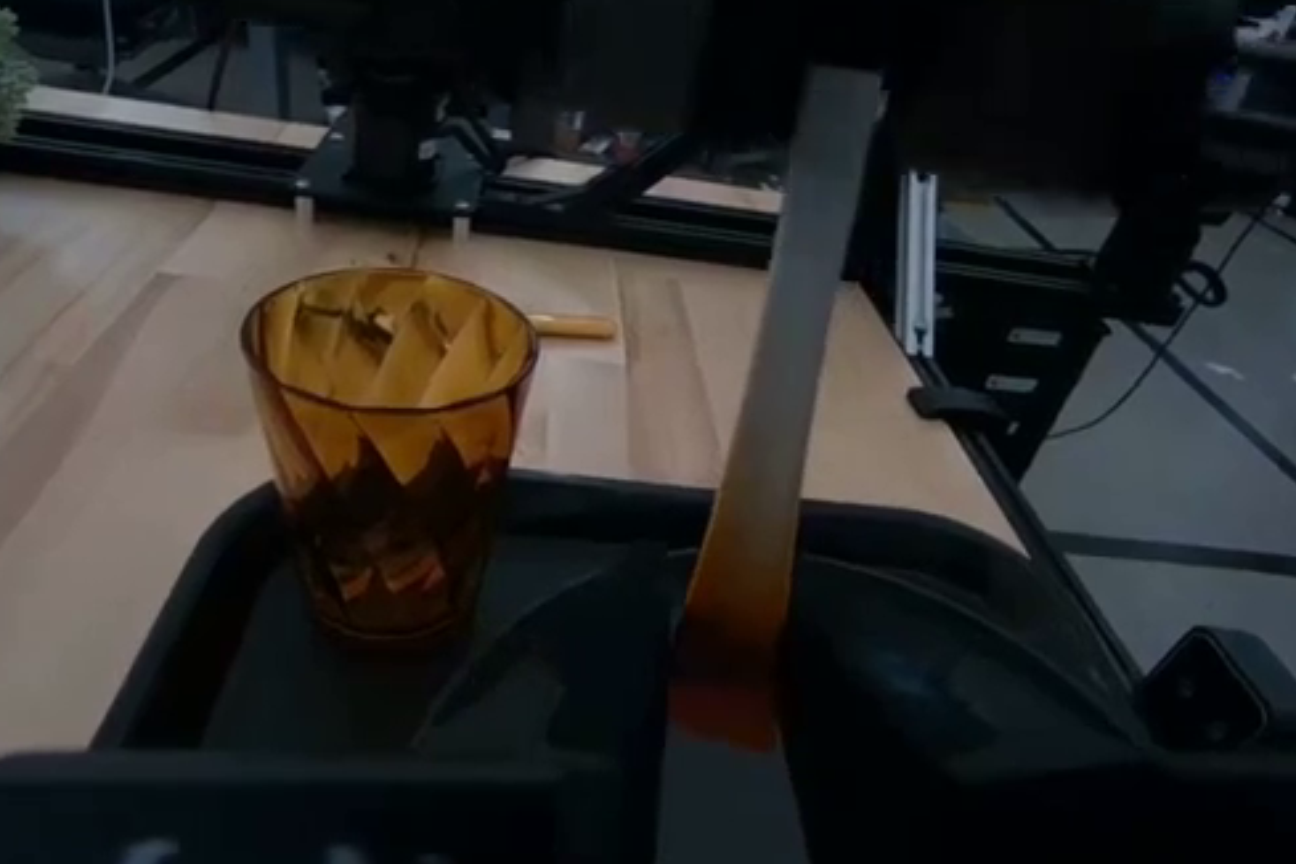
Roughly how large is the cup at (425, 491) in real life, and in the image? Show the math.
Actual size ≈ 12.8 cm
Edges: (370, 269), (460, 627)
Size in the image = sqrt((460 - 370)^2 + (627 - 269)^2) = 369 px
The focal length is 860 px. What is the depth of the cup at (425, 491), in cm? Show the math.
Depth = focal length * actual size / size in the image = 860 * 12.8 / 369 = 29.8 cm
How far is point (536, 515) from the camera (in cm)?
36.2
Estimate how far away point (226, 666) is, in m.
0.290
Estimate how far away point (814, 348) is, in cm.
9.1
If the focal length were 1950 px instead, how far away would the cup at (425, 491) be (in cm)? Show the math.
Depth = focal length * actual size / size in the image = 1950 * 12.8 / 369 = 67.6 cm
